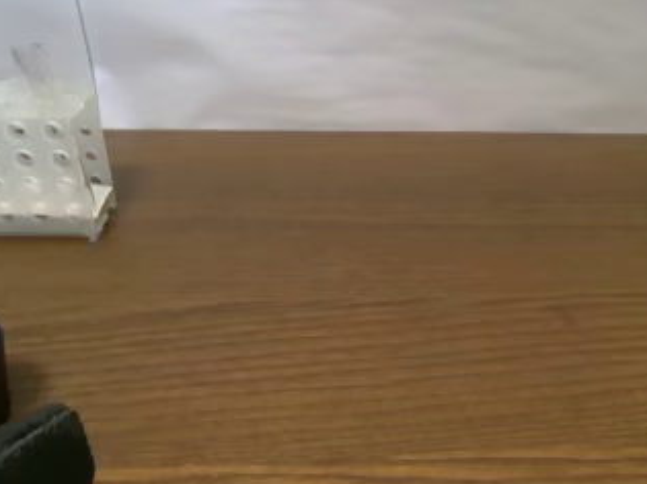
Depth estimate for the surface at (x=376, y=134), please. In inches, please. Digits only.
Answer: 24.9
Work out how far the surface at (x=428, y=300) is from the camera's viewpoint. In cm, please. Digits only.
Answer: 41.4
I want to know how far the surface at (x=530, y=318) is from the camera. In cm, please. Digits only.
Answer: 39.8
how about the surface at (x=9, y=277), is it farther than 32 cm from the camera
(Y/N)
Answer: Y
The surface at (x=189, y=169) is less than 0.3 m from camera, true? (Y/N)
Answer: N
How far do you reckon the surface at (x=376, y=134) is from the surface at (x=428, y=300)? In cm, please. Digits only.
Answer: 25.8
